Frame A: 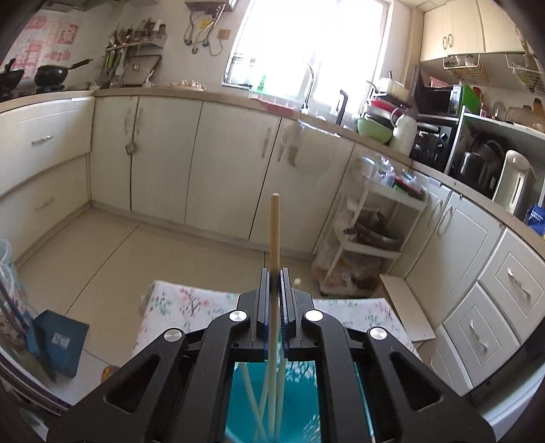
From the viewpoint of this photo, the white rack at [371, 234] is 84 cm away.
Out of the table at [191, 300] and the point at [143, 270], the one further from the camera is the point at [143, 270].
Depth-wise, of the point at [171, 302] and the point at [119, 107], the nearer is the point at [171, 302].
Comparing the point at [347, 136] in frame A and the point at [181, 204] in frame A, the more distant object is the point at [181, 204] in frame A.
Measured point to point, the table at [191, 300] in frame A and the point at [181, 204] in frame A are 84 cm apart.
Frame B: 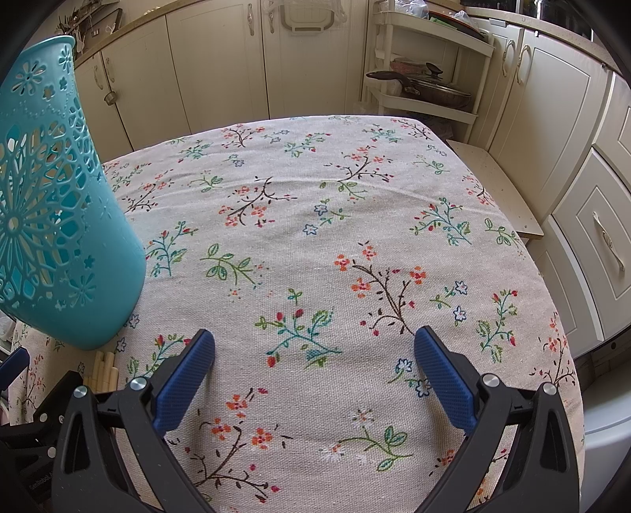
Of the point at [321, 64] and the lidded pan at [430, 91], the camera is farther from the point at [321, 64].
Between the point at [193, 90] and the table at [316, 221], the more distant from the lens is the point at [193, 90].
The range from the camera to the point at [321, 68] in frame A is 119 cm.
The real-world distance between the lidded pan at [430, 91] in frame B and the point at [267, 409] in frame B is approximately 81 cm.
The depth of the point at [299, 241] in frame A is 114 cm.
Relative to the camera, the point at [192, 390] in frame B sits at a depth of 8 cm.
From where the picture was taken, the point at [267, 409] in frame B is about 10 cm away.
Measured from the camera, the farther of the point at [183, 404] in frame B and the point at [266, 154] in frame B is the point at [266, 154] in frame B.
